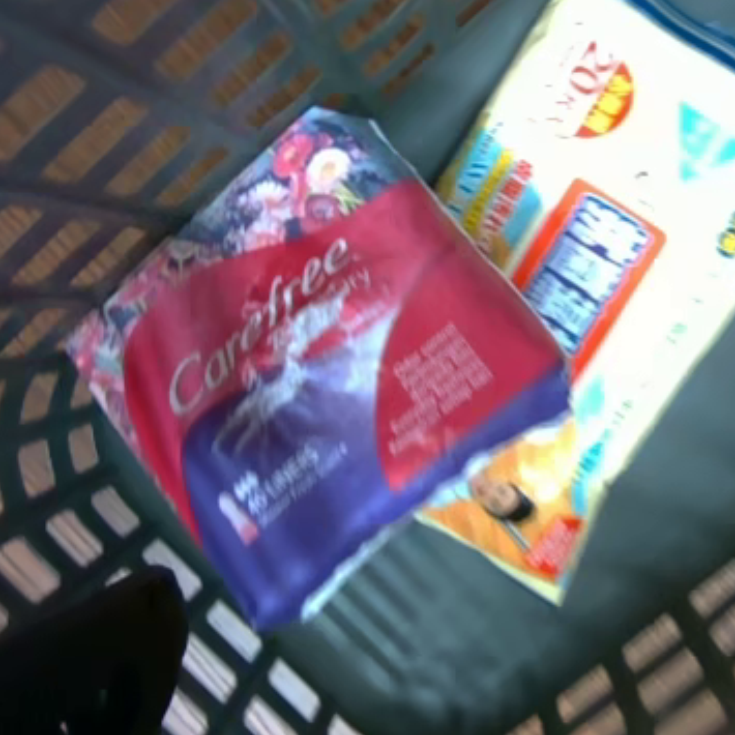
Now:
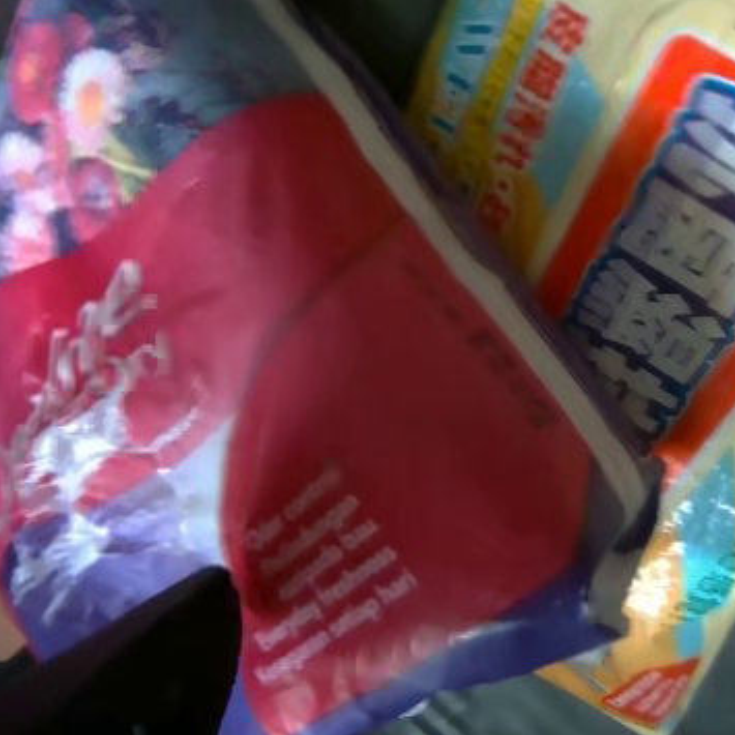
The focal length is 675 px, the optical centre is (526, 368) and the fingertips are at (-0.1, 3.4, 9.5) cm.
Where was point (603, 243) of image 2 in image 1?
[539, 264]
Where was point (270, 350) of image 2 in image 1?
[424, 276]
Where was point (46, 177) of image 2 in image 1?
[288, 202]
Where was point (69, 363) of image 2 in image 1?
[291, 291]
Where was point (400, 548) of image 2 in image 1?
[483, 359]
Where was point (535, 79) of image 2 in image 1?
[508, 190]
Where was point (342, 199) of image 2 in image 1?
[448, 222]
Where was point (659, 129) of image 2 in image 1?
[566, 214]
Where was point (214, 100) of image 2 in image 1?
[390, 175]
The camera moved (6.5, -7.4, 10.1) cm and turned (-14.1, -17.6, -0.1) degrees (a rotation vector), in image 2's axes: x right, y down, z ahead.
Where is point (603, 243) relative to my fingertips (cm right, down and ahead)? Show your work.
Match in image 1: (539, 264)
Lens distortion: small
Without the rotation = (539, 264) rotated by (14.1, 17.6, 0.1) degrees = (765, 70)
Shift in y = 70 - 243 = -173 px
Pixels from centre = 70 - 368 = -298 px
Depth = (focal length * move down - pixels from centre * move ahead) / shift = (675 * (-7.4) - (-298) * 10.1) / (-173) = (-4995 - (-3009.8)) / (-173) = -1985.2 / (-173) = 11.5 cm
Right of the camera = (x - centre x) * depth / focal length = (603 - 526) * 11.5 / 675 = 1.3 cm
Down from the camera = (y - centre y) * depth / focal length = (243 - 368) * 11.5 / 675 = -2.1 cm
Offset = (right, down, depth) - fingertips = (1.3, -2.1, 11.5) - (-0.1, 3.4, 9.5) = (1.4, -5.5, 2.0) cm
Between the fingers? no
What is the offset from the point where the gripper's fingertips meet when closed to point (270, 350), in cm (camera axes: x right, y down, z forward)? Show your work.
Match in image 1: (424, 276)
Lens distortion: small
Without the rotation = (424, 276) rotated by (14.1, 17.6, 0.1) degrees = (635, 96)
Shift in x = 635 - 270 = 365 px
Pixels from centre = 635 - 526 = 109 px
Depth = (focal length * move right - pixels from centre * move ahead) / shift = (675 * 6.5 - 109 * 10.1) / 365 = (4387.5 - 1100.9) / 365 = 3286.6 / 365 = 9.0 cm
Right of the camera = (x - centre x) * depth / focal length = (270 - 526) * 9.0 / 675 = -3.4 cm
Down from the camera = (y - centre y) * depth / focal length = (350 - 368) * 9.0 / 675 = -0.2 cm
Offset = (right, down, depth) - fingertips = (-3.4, -0.2, 9.0) - (-0.1, 3.4, 9.5) = (-3.3, -3.6, -0.5) cm
Between the fingers? no
